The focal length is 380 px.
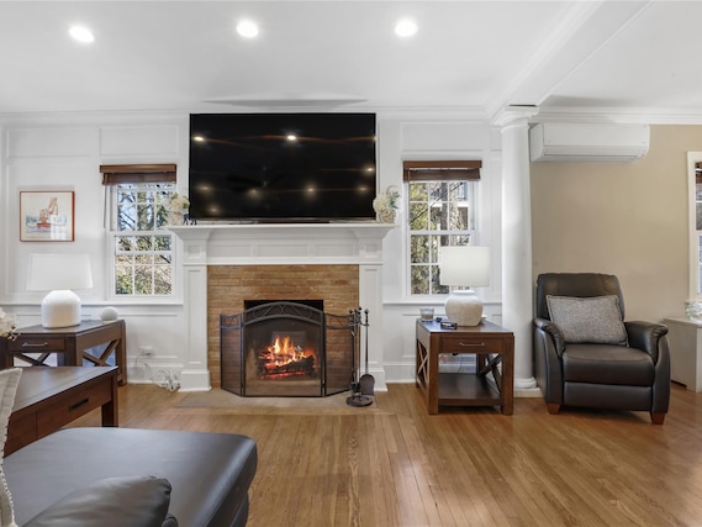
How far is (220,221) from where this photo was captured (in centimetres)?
346

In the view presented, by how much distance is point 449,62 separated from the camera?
109 inches

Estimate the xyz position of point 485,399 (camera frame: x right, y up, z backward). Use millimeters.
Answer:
(1016, -1026, -2851)

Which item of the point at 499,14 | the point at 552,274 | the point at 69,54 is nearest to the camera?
the point at 499,14

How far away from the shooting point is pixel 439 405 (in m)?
2.90

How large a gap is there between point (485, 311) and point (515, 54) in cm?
214

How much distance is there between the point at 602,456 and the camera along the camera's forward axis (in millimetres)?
2202

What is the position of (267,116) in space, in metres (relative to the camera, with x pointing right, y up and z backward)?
(-0.76, 1.33, -3.41)

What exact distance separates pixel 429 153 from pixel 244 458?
305cm

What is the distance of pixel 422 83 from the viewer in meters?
3.08

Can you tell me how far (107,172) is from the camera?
3.57m

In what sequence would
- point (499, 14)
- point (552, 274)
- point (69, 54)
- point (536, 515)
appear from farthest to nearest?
point (552, 274)
point (69, 54)
point (499, 14)
point (536, 515)

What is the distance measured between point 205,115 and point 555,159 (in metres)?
3.26

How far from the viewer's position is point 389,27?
7.72ft

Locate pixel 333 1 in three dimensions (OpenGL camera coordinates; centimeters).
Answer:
(-10, 147, -212)

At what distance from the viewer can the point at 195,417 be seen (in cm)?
277

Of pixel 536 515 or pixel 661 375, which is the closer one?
pixel 536 515

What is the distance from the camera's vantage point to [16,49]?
2568 mm

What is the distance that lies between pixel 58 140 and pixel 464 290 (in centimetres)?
413

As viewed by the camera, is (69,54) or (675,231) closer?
(69,54)

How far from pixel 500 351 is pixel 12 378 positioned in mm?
2779

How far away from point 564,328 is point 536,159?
158 centimetres

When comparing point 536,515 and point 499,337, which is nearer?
point 536,515
